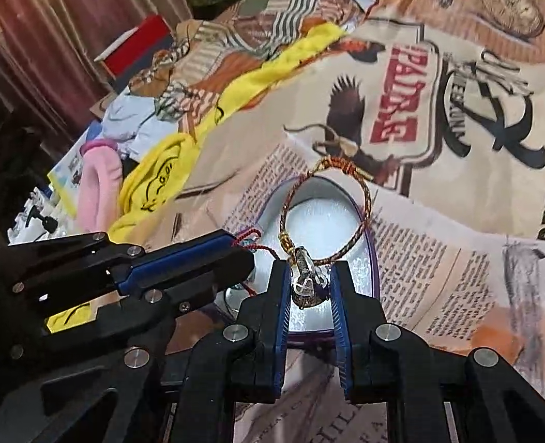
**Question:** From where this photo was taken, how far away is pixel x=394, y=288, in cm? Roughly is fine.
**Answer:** Approximately 18 centimeters.

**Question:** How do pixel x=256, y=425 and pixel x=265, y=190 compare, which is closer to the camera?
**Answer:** Pixel x=256, y=425 is closer.

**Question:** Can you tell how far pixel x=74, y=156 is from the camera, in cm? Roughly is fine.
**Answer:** Looks like 79 centimeters.

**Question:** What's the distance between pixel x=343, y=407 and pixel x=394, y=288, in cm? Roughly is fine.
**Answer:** approx 8 centimeters

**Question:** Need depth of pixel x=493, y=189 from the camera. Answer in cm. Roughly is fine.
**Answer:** Around 18 centimeters.

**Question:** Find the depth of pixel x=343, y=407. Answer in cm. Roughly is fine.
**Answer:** Close to 12 centimeters.

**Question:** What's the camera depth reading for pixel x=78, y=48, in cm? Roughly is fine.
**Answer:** Maybe 121 centimeters.

